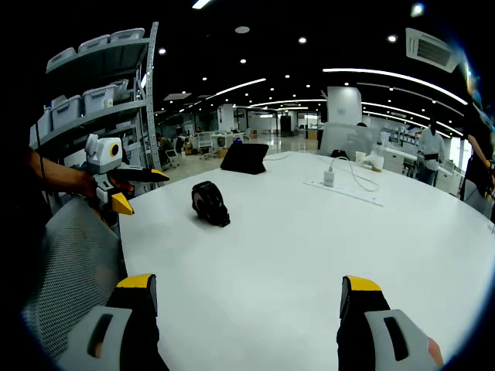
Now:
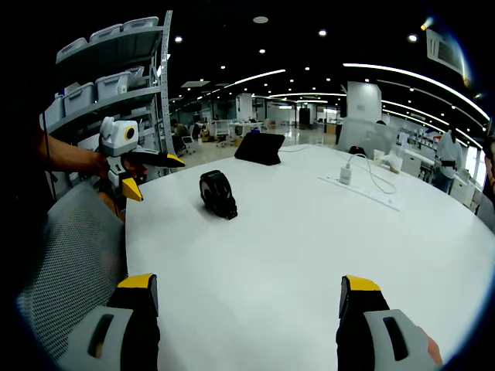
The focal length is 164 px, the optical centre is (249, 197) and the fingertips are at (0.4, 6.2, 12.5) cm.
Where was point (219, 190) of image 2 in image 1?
[211, 200]
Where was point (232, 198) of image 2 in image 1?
[224, 206]
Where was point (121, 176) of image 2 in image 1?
[109, 192]
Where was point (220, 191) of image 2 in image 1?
[213, 200]
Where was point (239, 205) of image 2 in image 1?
[231, 213]
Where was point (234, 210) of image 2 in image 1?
[227, 218]
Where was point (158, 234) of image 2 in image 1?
[155, 245]
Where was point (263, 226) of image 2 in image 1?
[255, 231]
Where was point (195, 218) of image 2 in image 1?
[189, 228]
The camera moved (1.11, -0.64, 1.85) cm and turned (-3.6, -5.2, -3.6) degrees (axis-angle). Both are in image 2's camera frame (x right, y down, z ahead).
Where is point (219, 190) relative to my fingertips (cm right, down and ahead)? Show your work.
In image 1: (211, 200)
Lens distortion: small
Corrected for the turn = (211, 200) rotated by (3.6, 5.2, 3.6) degrees = (227, 188)
Disparity in x = 227 - 219 = 8 px, too small to triangulate
Depth by eye: about 32.1 cm
Right of the camera = (x - centre x) * depth / focal length = (219 - 249) * 32.1 / 164 = -5.9 cm
Down from the camera = (y - centre y) * depth / focal length = (190 - 197) * 32.1 / 164 = -1.4 cm
Offset = (right, down, depth) - fingertips = (-5.9, -1.4, 32.1) - (0.4, 6.2, 12.5) = (-6.3, -7.6, 19.6) cm
Is that point where the fingertips would close? no
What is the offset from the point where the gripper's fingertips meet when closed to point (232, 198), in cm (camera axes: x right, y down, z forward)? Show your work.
In image 1: (224, 206)
Lens distortion: small
Corrected for the turn = (224, 206) rotated by (3.6, 5.2, 3.6) degrees = (239, 195)
Disparity in x = 239 - 232 = 7 px, too small to triangulate
Depth by eye: about 33.9 cm
Right of the camera = (x - centre x) * depth / focal length = (232 - 249) * 33.9 / 164 = -3.5 cm
Down from the camera = (y - centre y) * depth / focal length = (198 - 197) * 33.9 / 164 = 0.2 cm
Offset = (right, down, depth) - fingertips = (-3.5, 0.2, 33.9) - (0.4, 6.2, 12.5) = (-3.9, -6.0, 21.4) cm
Is that point where the fingertips would close? no
